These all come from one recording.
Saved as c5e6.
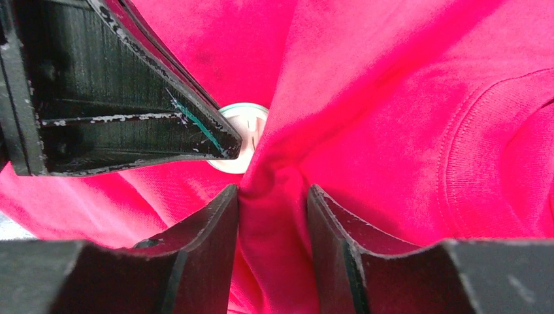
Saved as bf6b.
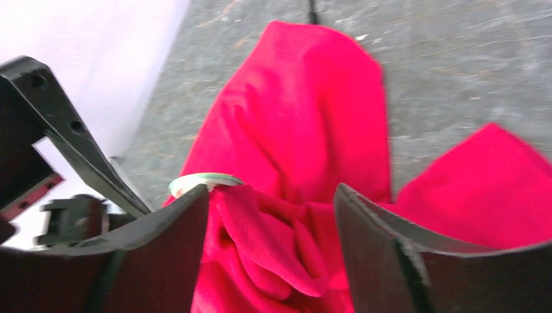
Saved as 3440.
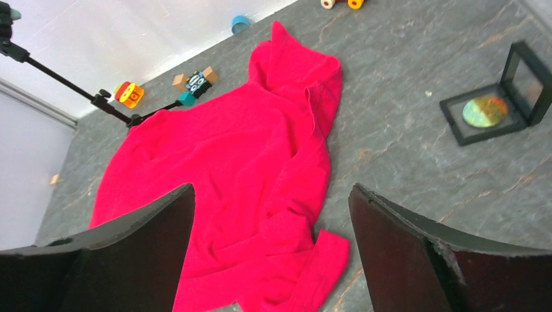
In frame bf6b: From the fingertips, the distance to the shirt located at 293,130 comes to 20.4 cm.
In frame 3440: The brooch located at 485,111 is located 32.4 cm from the end effector's fingertips.
